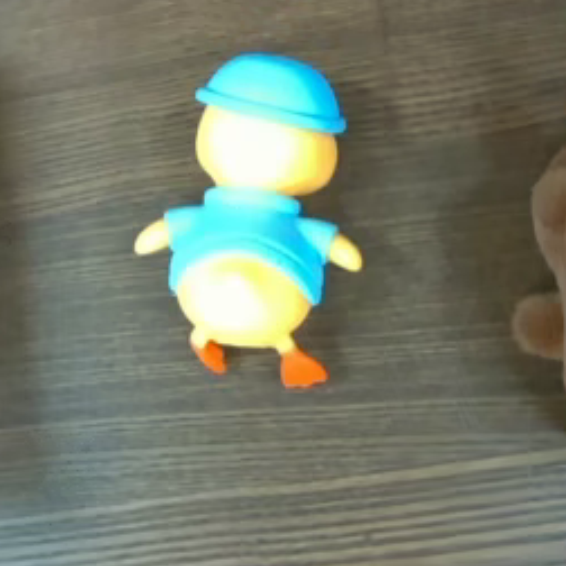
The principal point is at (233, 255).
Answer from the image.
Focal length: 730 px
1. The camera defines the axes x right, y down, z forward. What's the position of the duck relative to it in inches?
(0.2, -0.1, 9.3)
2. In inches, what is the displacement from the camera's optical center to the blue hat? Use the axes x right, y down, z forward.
(0.5, -2.3, 9.7)
